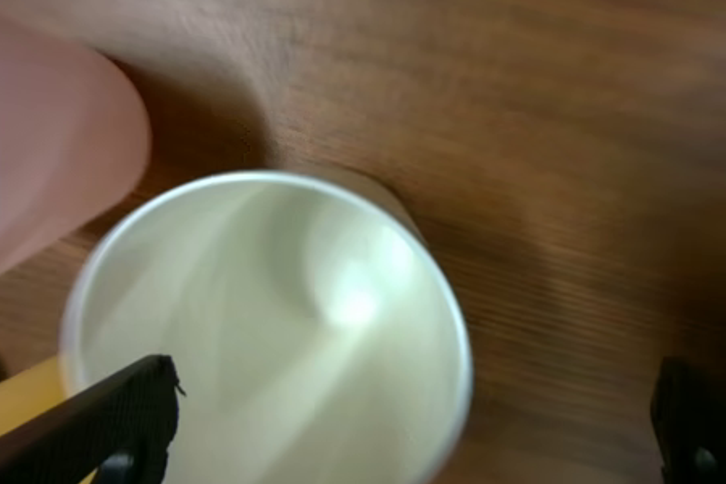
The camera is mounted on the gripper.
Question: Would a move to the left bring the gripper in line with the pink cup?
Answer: yep

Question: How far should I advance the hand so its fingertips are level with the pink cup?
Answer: 3.2 cm

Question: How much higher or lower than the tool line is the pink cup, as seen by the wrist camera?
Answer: up: 3.9 cm

